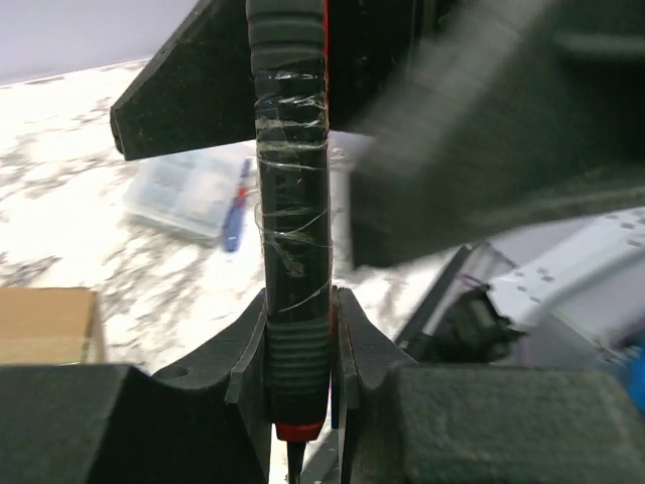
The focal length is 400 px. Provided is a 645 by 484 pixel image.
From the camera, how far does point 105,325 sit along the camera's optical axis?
1.463 feet

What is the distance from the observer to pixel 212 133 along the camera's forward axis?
122 millimetres

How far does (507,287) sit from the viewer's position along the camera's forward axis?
464 millimetres

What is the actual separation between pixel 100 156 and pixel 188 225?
0.201 metres

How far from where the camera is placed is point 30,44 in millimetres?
617

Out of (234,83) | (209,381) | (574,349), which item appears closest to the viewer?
(209,381)

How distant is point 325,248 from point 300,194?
0.015 m

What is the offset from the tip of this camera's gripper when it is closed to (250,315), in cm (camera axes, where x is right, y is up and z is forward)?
(-1.4, 0.0, -3.8)

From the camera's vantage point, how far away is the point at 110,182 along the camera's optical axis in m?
0.570

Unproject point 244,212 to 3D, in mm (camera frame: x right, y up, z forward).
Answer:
(-126, 54, 611)

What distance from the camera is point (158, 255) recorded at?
0.525 metres

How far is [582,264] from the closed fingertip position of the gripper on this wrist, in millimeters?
381

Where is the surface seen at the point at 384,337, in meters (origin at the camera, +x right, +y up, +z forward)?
(0.014, -0.022, 0.095)

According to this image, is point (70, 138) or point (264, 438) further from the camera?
point (70, 138)

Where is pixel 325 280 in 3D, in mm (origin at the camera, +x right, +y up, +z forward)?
(0, -8, 98)

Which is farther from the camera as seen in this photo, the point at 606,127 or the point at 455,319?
the point at 455,319

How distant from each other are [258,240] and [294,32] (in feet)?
1.743

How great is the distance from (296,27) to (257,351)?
69mm

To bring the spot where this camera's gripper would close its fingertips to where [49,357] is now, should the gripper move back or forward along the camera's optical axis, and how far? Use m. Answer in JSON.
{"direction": "forward", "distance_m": 0.095}

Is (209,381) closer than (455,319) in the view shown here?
Yes

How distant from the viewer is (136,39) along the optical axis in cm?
75.5

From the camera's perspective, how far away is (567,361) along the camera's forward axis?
675 millimetres

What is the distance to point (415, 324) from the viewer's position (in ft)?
2.006

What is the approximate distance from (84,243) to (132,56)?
464 millimetres

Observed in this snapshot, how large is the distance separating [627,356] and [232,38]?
0.876 metres

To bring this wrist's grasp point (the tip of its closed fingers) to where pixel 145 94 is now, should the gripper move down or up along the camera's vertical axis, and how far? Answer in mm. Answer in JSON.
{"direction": "up", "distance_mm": 60}

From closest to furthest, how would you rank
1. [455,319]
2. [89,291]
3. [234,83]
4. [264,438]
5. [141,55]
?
[264,438] < [234,83] < [89,291] < [455,319] < [141,55]
